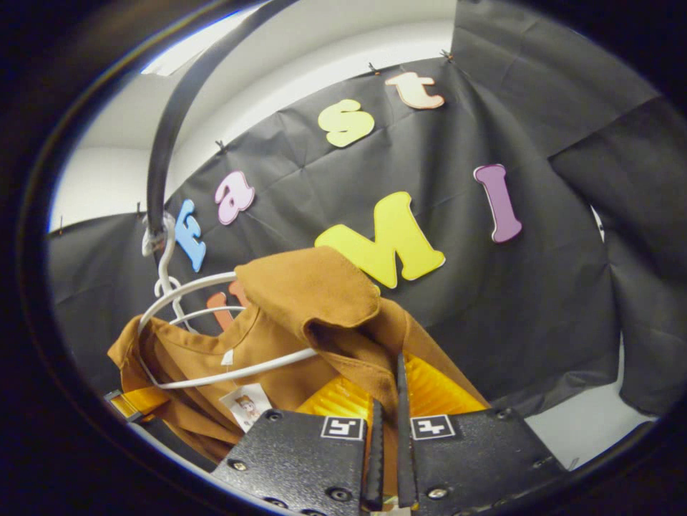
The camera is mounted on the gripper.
Operator: Report the depth value at the paper tag at (247, 405). Tell me briefly.
Robot: Roughly 132 millimeters.
Operator: Can you estimate how far the surface at (242, 403) is from the paper tag at (247, 405)? Tell me briefly.
Robot: roughly 5 millimeters
Operator: distance from camera to the surface at (242, 403)? Tell me briefly.
Robot: Its depth is about 133 millimeters.
Operator: Depth of the surface at (523, 373) from the viewer? Tell me briefly.
Robot: The surface at (523, 373) sits about 620 millimeters away.
Operator: Tell me: the surface at (495, 270) or the surface at (303, 127), which is nearer the camera? Tell me briefly.
Robot: The surface at (495, 270) is nearer the lens.
Operator: Distance between the surface at (354, 176) and the surface at (495, 270) please
Tell me briefly.
Robot: The distance is about 593 millimeters.
Operator: What distance separates the surface at (227, 349) from the camera? Tell me briefly.
Robot: 189 millimeters or so.
